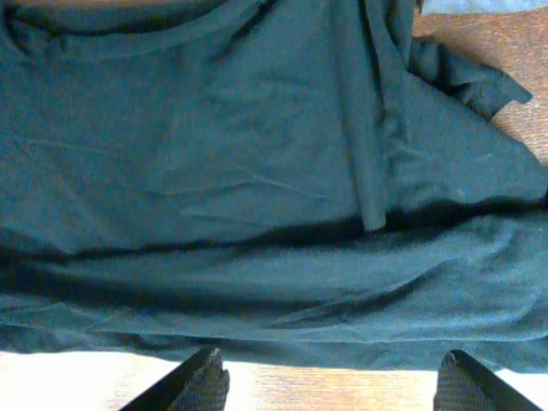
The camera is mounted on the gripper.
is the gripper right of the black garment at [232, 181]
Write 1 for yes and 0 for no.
1
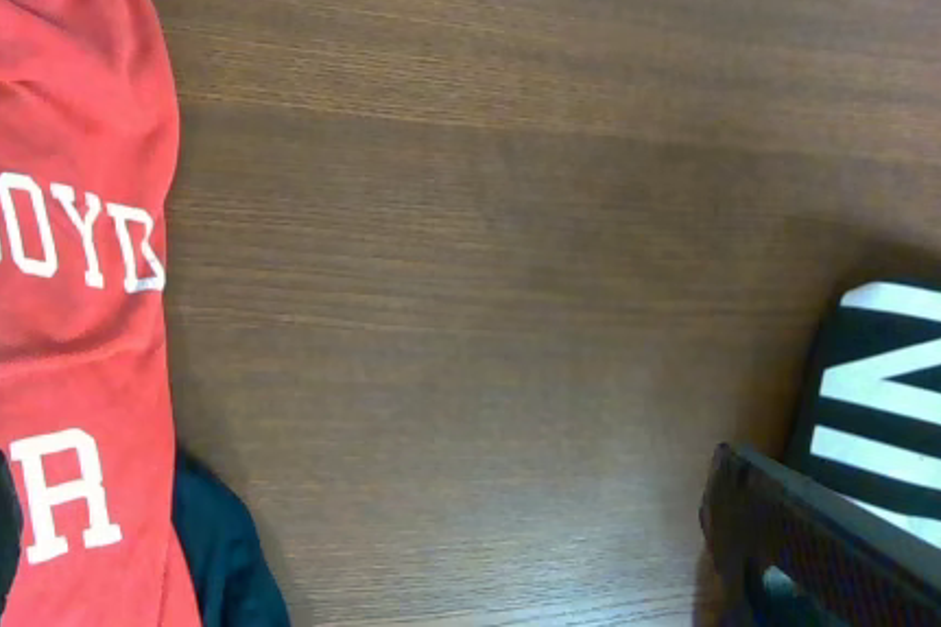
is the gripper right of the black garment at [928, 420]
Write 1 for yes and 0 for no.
0
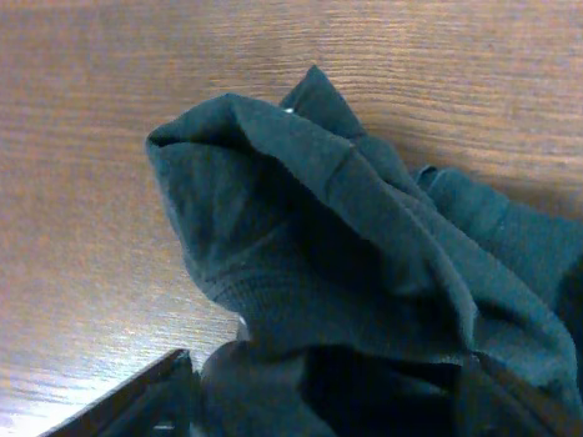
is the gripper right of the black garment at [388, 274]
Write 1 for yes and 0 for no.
0
